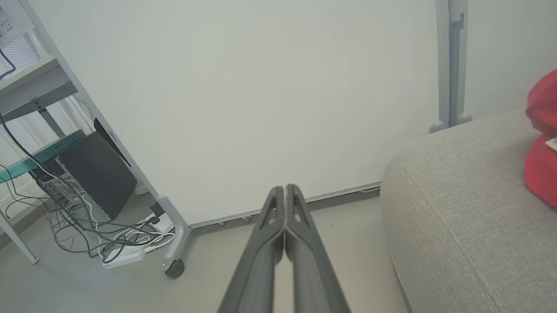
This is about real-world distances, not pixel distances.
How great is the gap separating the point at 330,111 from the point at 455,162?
1.260ft

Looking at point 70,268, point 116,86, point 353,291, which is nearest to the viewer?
point 353,291

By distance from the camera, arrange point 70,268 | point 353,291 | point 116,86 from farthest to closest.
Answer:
point 70,268
point 116,86
point 353,291

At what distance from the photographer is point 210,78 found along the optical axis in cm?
63.1

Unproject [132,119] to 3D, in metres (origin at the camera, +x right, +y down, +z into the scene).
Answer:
(-0.432, -0.111, 0.693)

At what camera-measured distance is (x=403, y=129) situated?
2.251 ft

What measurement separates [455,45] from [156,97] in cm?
79.9

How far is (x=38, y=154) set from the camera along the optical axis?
1082 millimetres

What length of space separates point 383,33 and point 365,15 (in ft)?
0.211

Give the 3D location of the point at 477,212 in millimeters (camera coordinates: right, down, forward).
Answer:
(216, 61, 250)

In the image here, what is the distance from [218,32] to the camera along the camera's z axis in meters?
0.575

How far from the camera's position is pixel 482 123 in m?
0.387

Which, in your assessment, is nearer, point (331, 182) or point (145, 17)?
point (145, 17)

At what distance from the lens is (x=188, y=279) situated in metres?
0.765

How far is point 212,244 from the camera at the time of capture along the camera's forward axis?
2.875 ft

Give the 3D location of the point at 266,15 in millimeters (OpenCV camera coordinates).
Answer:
(-30, -339, 554)

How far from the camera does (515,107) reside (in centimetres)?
63.0

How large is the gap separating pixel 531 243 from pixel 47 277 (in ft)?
5.304

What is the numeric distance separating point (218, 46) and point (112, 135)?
0.444 m

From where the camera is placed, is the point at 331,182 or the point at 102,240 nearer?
the point at 331,182

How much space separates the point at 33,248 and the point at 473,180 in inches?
83.10

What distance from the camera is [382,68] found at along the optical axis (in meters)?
0.606

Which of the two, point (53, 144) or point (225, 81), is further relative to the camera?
point (53, 144)
